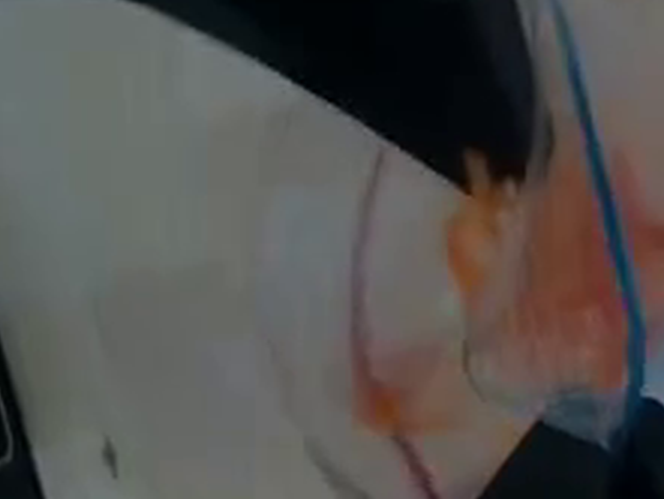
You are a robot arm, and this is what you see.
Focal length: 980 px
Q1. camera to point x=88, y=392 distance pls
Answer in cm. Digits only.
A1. 30.7

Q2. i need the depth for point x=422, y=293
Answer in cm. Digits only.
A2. 27.9

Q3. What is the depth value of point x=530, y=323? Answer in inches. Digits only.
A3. 10.7

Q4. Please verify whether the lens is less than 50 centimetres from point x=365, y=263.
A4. yes

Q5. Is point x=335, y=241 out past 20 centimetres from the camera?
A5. yes

